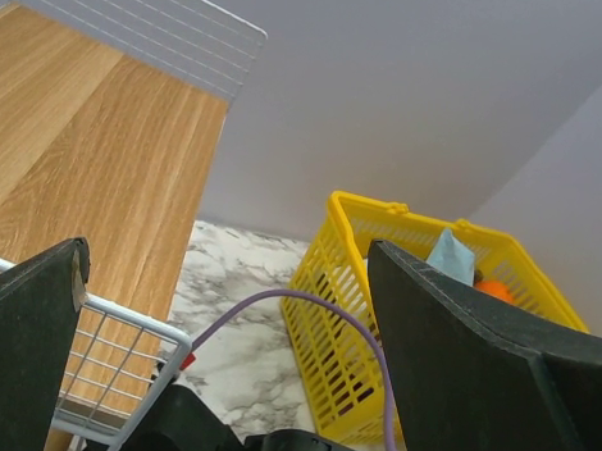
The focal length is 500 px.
Question: What lateral offset separates the wooden board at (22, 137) from the gripper's fingertips? (Unit: cm)
Answer: 12.1 left

Question: How much farther forward along the gripper's pointing direction is the wooden board than the fingertips? (Unit: cm) Just the number.
Answer: 12.3

